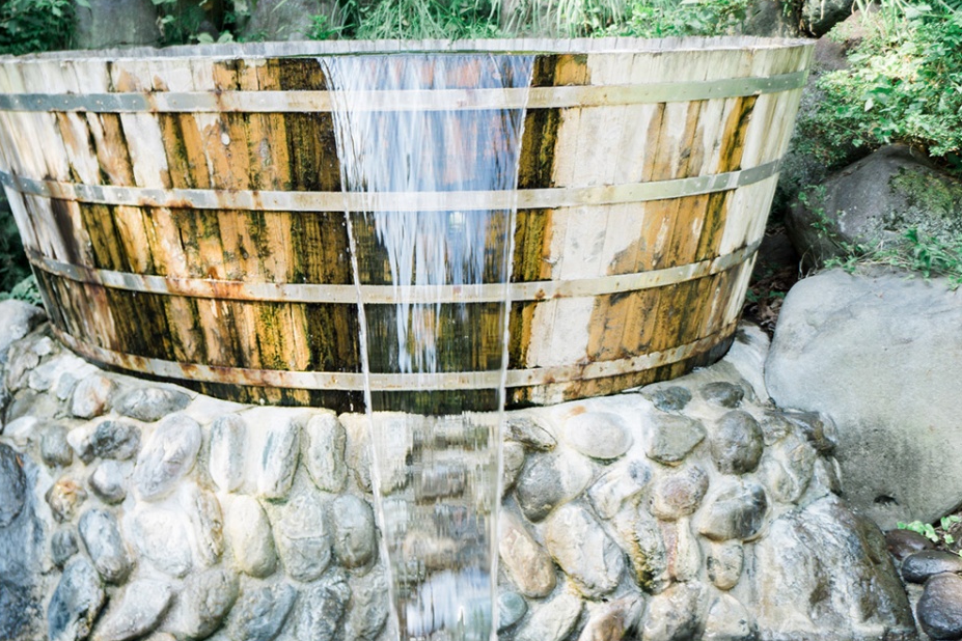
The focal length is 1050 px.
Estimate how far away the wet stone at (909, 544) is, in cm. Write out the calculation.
Opposite edges: (886, 544), (934, 544)
Real size ≈ 16.6 cm
Size in the image = 934 - 886 = 48 px
Depth = focal length * real size / size in the image = 1050 * 16.6 / 48 = 363.1 cm
